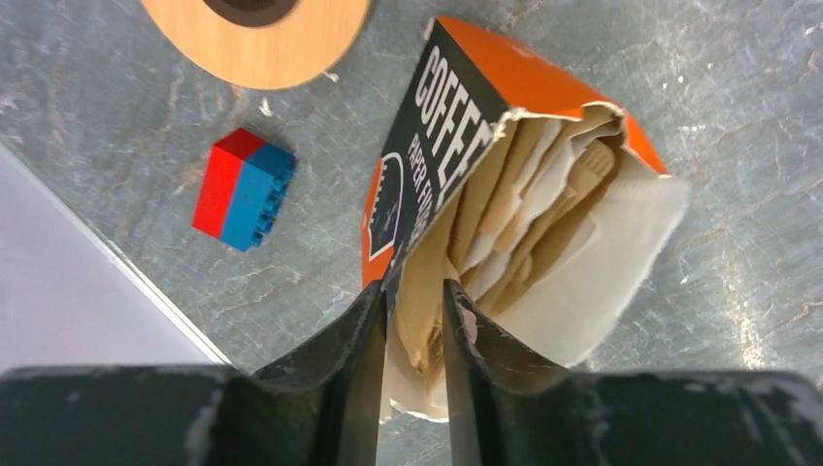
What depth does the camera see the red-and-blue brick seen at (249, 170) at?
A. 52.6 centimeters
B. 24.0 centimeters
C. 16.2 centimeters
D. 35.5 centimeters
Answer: B. 24.0 centimeters
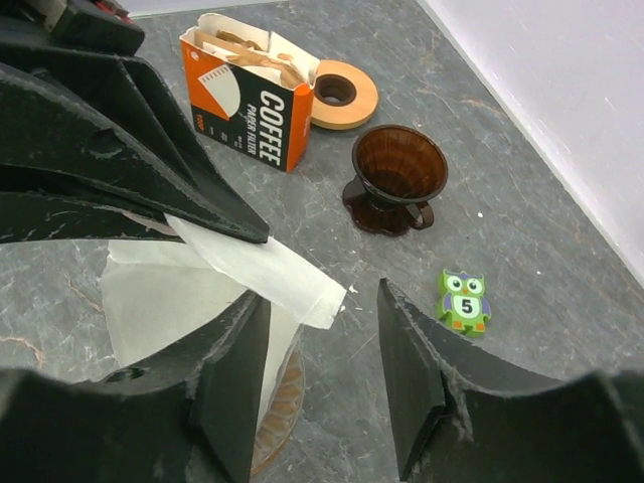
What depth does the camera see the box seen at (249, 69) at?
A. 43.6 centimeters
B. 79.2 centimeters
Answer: A. 43.6 centimeters
